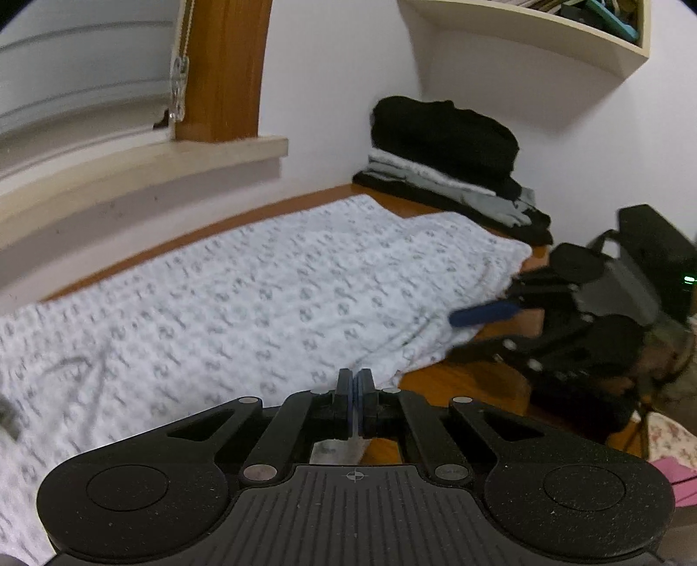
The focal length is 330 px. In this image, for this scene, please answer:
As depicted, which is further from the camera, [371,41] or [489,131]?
[489,131]

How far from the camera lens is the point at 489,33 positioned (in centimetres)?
57.2

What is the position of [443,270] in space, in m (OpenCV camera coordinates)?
(0.098, -0.033, 0.360)

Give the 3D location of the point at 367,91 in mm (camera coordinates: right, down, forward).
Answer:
(23, -416, 561)

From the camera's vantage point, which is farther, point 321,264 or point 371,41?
point 371,41

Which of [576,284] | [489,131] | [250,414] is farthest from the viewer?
[489,131]

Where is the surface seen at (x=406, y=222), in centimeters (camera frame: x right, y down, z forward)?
(7.0, -10.6, 44.3)

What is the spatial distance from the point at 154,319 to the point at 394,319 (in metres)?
0.20

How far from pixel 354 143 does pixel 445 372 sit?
52.4 centimetres

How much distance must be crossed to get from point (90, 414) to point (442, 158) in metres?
0.66

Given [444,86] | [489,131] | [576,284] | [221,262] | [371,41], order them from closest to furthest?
[576,284] < [221,262] < [371,41] < [489,131] < [444,86]

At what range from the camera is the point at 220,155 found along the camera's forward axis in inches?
13.27

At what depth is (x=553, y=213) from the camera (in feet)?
2.40

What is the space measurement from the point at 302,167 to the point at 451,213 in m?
0.26

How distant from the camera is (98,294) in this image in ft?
0.80

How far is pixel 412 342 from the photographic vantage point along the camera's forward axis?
267mm

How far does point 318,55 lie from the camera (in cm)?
41.5

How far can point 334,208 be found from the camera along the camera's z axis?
480 mm

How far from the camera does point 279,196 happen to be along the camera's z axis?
0.50 metres

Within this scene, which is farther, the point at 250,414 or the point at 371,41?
the point at 371,41

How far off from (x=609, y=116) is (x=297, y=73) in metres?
0.73

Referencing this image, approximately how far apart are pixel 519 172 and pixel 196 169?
75.6cm

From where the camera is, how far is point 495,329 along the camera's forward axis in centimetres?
29.9
